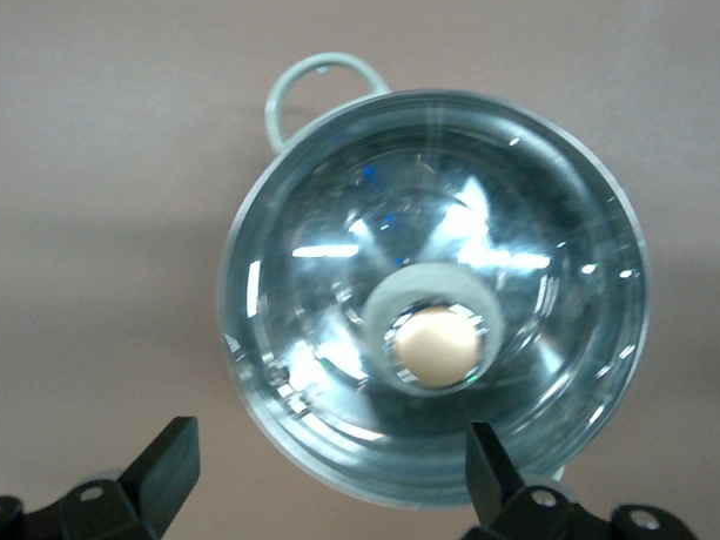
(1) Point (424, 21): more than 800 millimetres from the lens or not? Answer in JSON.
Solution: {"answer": false}
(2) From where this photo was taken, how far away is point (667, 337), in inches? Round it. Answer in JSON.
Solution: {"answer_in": 15}
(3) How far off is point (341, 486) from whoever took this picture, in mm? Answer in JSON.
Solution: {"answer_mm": 270}
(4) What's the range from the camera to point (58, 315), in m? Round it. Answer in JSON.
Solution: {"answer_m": 0.42}
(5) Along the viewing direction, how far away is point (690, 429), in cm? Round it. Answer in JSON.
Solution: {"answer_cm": 41}
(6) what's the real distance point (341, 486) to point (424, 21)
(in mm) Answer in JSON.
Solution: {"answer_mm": 343}
